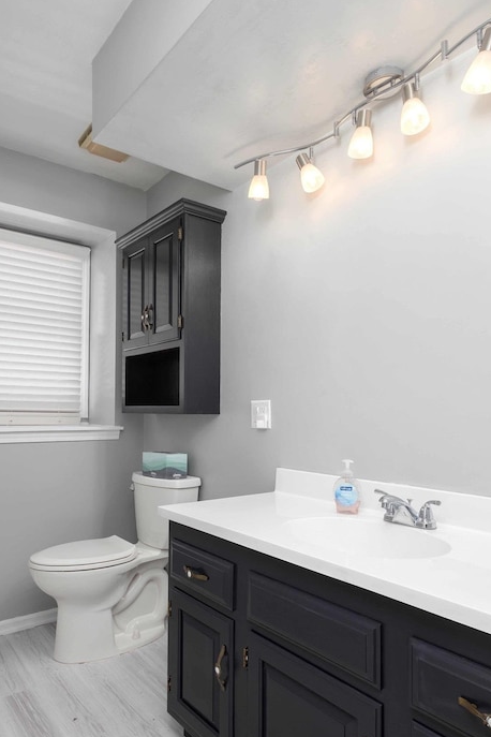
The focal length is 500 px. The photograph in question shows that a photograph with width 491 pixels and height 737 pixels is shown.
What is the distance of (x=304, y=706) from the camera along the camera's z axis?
1.15 metres

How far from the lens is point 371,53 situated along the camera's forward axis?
1.57 meters

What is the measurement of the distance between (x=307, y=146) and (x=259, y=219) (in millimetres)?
368

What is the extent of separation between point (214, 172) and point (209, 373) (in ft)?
2.87

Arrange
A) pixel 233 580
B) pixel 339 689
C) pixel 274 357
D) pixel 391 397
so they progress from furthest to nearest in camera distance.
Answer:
1. pixel 274 357
2. pixel 391 397
3. pixel 233 580
4. pixel 339 689

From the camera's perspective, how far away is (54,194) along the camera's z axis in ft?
9.26

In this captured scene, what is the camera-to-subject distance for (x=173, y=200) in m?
2.94

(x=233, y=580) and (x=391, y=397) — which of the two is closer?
(x=233, y=580)

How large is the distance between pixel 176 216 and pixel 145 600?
190 cm

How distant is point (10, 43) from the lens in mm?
1981

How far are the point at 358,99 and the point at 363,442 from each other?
3.70 ft

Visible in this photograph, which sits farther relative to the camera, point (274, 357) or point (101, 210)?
point (101, 210)

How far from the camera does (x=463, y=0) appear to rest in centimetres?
140

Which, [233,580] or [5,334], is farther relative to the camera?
[5,334]

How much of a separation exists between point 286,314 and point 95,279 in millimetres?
1539

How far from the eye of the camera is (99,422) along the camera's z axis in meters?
3.02

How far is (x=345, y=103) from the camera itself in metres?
1.79

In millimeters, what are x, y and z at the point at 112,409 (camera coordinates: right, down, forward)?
(-800, 249, 2939)

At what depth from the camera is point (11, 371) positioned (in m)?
2.74

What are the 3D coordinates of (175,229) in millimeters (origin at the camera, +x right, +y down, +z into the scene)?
(-333, -639, 2408)

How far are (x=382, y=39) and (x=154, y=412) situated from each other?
5.61 ft

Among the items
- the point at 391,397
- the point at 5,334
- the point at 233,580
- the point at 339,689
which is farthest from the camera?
the point at 5,334

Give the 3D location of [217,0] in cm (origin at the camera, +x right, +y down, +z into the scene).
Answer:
(-8, -93, 140)
